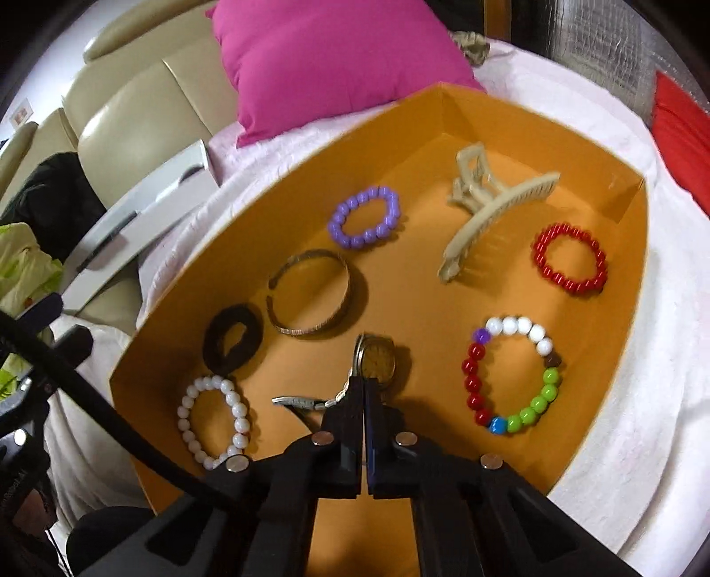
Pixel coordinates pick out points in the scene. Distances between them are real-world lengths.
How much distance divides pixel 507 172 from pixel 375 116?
4.72 inches

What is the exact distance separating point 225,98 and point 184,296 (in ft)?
1.252

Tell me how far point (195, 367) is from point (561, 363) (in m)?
0.232

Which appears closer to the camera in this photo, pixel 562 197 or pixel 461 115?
pixel 562 197

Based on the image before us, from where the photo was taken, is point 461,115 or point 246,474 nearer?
point 246,474

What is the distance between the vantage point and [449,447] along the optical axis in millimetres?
117

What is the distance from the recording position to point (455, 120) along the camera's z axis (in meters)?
0.201

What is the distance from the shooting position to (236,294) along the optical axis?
17.3 centimetres

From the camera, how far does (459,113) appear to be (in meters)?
0.191

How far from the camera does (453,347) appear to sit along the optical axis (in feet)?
0.449

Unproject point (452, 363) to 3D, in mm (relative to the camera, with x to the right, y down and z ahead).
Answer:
(48, 27, 134)

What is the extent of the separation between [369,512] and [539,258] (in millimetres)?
176

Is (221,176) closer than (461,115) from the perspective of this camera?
No

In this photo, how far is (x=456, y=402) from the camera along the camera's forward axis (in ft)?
0.411

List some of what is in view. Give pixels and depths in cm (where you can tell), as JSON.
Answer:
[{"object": "black hair tie", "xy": [233, 338]}, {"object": "wristwatch", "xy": [376, 360], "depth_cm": 13.3}, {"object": "metal bangle", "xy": [310, 294]}, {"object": "purple bead bracelet", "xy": [364, 216]}, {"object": "multicolour bead bracelet", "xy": [509, 376]}, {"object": "red bead bracelet", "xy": [570, 256]}]

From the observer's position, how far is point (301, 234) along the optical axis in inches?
7.30

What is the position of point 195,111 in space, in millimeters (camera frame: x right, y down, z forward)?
(-260, -320, 287)

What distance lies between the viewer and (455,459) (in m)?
0.067
